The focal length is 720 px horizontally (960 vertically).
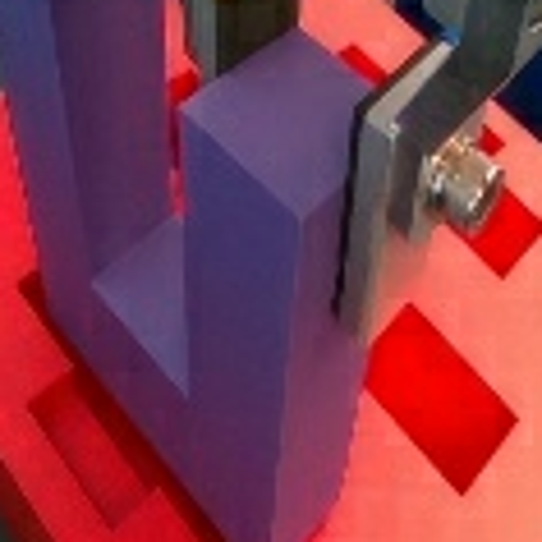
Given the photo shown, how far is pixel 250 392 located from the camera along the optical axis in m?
0.150

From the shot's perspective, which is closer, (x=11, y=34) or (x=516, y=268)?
(x=11, y=34)

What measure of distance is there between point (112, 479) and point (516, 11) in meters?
0.173

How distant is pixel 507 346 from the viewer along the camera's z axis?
0.249 m

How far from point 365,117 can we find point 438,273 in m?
0.157

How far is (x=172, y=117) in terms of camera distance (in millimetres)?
302

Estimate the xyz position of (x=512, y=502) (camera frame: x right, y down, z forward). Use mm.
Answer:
(74, 54, 217)

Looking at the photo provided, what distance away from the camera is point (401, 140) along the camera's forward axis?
11.1 centimetres

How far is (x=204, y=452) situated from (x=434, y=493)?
0.253 feet

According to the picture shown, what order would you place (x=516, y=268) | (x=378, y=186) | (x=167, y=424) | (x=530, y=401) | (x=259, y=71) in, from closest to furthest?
(x=378, y=186), (x=259, y=71), (x=167, y=424), (x=530, y=401), (x=516, y=268)

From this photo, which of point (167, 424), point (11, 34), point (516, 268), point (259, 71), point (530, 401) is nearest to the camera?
point (259, 71)

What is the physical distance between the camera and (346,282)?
13.0 centimetres

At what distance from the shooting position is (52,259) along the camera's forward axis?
0.207 m

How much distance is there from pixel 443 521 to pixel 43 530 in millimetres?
116

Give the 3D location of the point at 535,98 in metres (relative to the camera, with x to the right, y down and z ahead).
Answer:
(0.123, -0.060, 0.345)

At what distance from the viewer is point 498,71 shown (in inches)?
4.23

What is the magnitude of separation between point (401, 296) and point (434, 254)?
5.34 inches

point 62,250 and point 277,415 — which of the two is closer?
point 277,415

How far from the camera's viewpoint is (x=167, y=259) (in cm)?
20.0

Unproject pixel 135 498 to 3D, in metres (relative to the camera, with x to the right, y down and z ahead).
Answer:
(-0.044, 0.055, 0.229)

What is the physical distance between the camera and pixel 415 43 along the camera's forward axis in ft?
1.086

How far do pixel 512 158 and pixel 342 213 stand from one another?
0.646 ft
